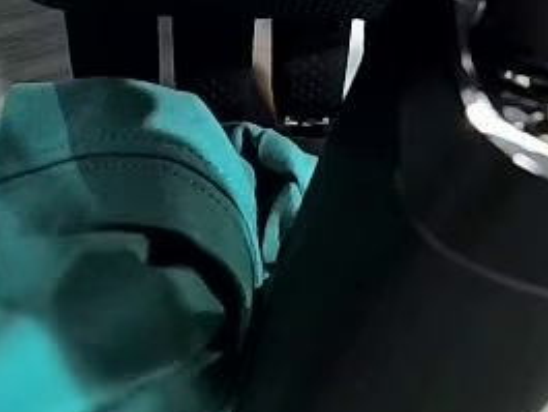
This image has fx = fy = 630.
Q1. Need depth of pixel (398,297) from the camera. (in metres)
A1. Roughly 0.067 metres.

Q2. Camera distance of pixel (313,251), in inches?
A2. Roughly 2.9 inches.

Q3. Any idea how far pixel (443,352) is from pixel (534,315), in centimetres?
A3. Roughly 1.0 centimetres.

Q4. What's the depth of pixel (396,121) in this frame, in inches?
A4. Roughly 2.3 inches.

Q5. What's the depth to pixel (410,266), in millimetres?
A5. Roughly 63 millimetres.

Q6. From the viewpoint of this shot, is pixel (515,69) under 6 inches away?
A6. Yes.

